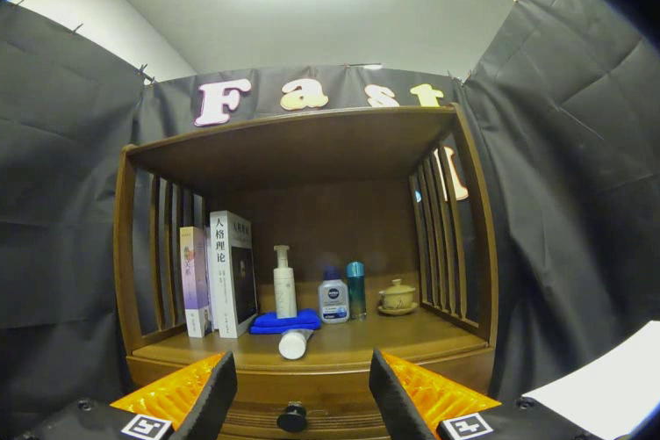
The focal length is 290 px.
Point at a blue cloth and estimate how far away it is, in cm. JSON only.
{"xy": [269, 324], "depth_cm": 52.0}
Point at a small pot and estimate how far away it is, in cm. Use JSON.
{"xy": [397, 298], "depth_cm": 56.9}
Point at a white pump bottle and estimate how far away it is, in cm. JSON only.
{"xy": [284, 273], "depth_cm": 58.9}
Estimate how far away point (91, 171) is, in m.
0.84
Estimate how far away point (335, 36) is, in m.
1.98
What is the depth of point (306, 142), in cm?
46.9
